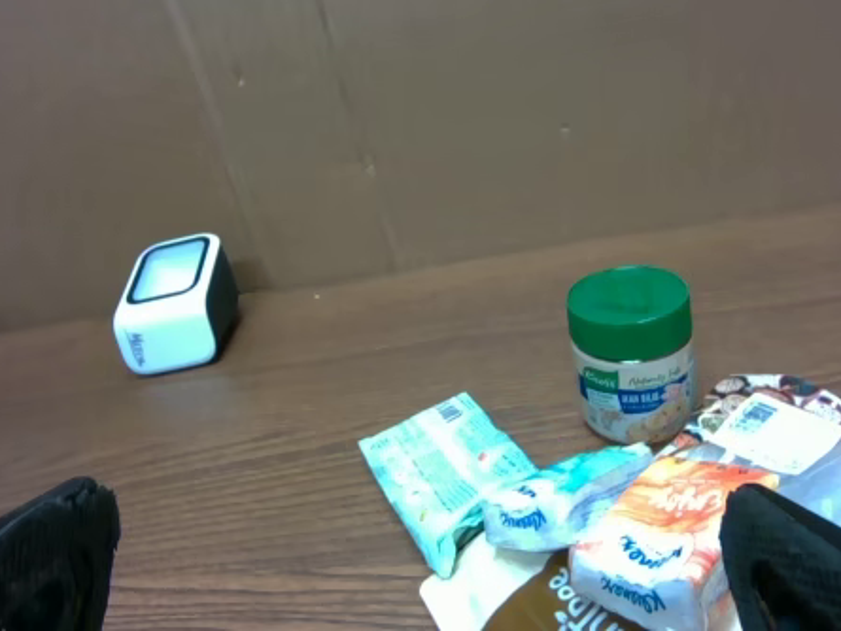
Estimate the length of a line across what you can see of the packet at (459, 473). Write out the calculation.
Real span: about 7.1 cm
Edge pixels: (398, 512), (511, 441)
Span in pixels = sqrt((511 - 398)^2 + (512 - 441)^2) = 133 px
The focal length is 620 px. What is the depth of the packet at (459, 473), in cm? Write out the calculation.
Distance = focal length * real span / span in pixels = 620 * 7.1 / 133 = 33.1 cm
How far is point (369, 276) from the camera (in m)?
0.659
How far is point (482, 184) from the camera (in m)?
0.601
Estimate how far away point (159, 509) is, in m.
0.394
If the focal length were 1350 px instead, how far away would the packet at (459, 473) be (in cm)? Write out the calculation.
Distance = focal length * real span / span in pixels = 1350 * 7.1 / 133 = 72.1 cm
